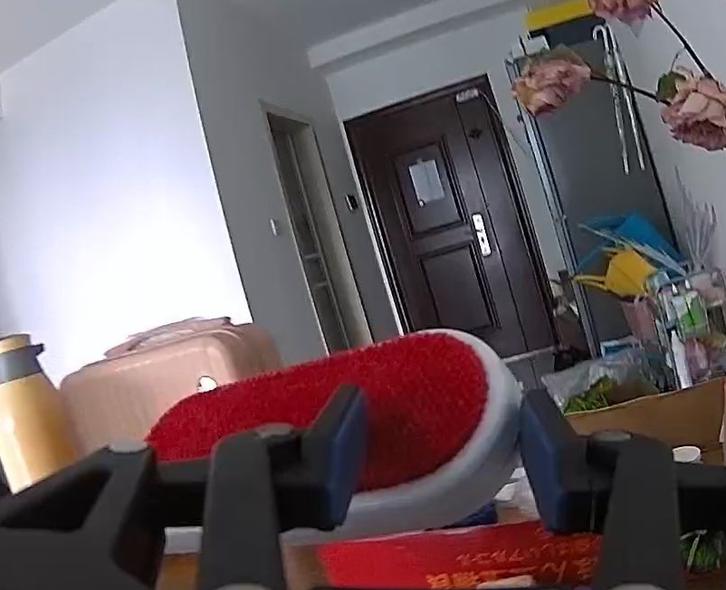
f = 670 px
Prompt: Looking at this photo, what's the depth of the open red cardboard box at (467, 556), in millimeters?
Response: The open red cardboard box at (467, 556) sits about 439 mm away.

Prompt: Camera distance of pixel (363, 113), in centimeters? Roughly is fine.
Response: The camera is 502 cm from pixel (363, 113).

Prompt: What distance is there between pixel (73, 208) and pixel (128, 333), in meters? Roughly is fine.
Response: Roughly 0.72 m.

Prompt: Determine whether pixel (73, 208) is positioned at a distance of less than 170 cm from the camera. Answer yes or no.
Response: no

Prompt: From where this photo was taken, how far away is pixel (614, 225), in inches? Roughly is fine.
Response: The camera is 108 in from pixel (614, 225).

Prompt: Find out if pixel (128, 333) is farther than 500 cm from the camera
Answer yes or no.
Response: no

